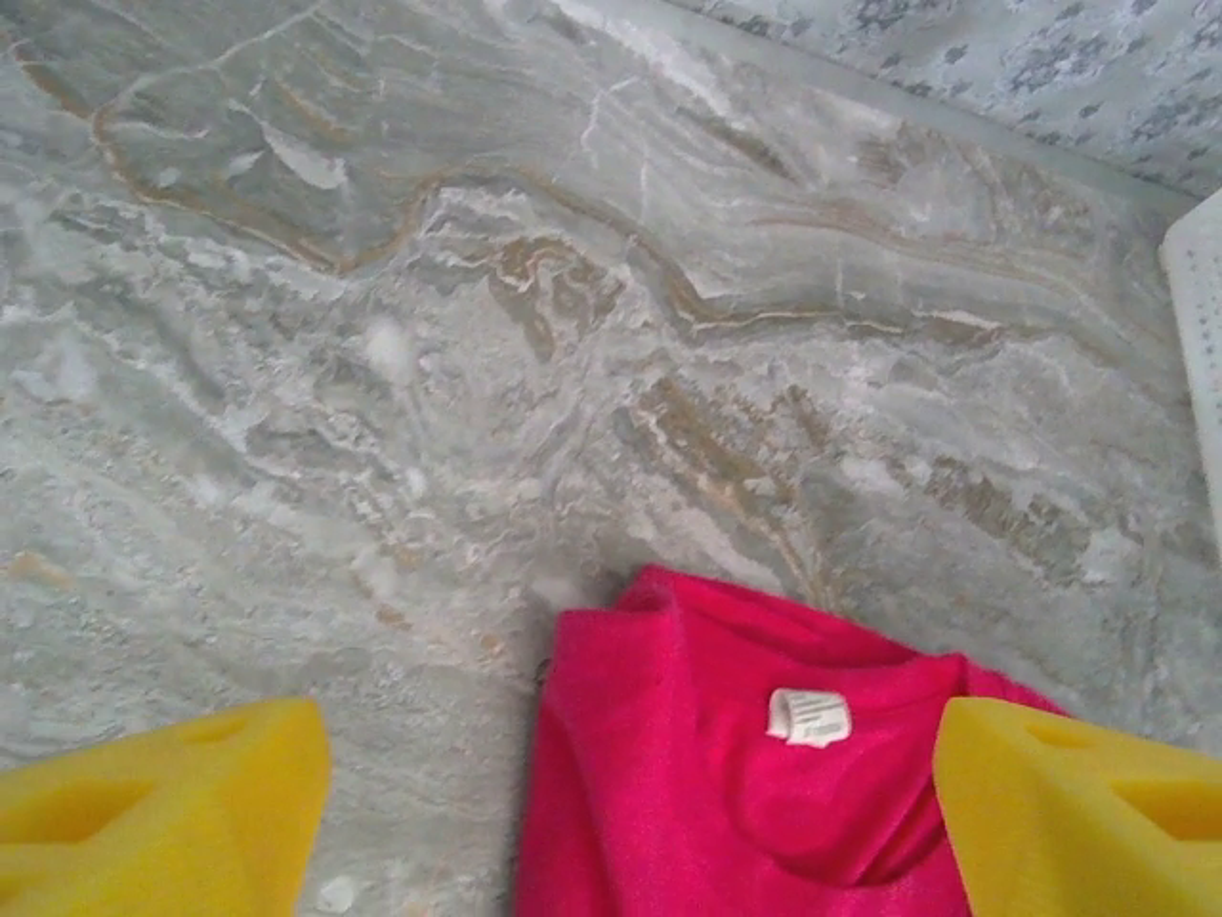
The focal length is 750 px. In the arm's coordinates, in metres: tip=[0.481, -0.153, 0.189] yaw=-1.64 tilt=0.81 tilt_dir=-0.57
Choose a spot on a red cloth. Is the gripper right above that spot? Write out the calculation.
Red cloth: at (669, 810)
Spot straight below the gripper: (399, 682)
Gap right in the picture ≈ 0.080 m
Gap up in the picture ≈ -0.040 m
Picture right, in the arm's axes = (cos(yaw), sin(yaw)) = (cos(-1.64), sin(-1.64)) = (-0.069, -0.998)
Picture up, in the arm's axes = (-sin(yaw), cos(yaw)) = (0.998, -0.069)
Move = gap right × picture right + gap up × picture up = 0.080 × (-0.069, -0.998) + (-0.040) × (0.998, -0.069) = (-0.045, -0.077) m
Target = tip + move = (0.481, -0.153) + (-0.045, -0.077) = (0.436, -0.230) m
Distance to move = √((-0.045)² + (-0.077)²) = 0.089 m
Lined up (within 0.02 m)? 0.089 ≥ 0.02, so no
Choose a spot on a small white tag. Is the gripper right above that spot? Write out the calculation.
Small white tag: at (804, 717)
Spot straight below the gripper: (399, 682)
Gap right in the picture ≈ 0.137 m
Gap up in the picture ≈ -0.015 m
Picture right, in the arm's axes = (cos(yaw), sin(yaw)) = (cos(-1.64), sin(-1.64)) = (-0.069, -0.998)
Picture up, in the arm's axes = (-sin(yaw), cos(yaw)) = (0.998, -0.069)
Move = gap right × picture right + gap up × picture up = 0.137 × (-0.069, -0.998) + (-0.015) × (0.998, -0.069) = (-0.024, -0.136) m
Target = tip + move = (0.481, -0.153) + (-0.024, -0.136) = (0.457, -0.289) m
Distance to move = √((-0.024)² + (-0.136)²) = 0.138 m
Lined up (within 0.02 m)? 0.138 ≥ 0.02, so no
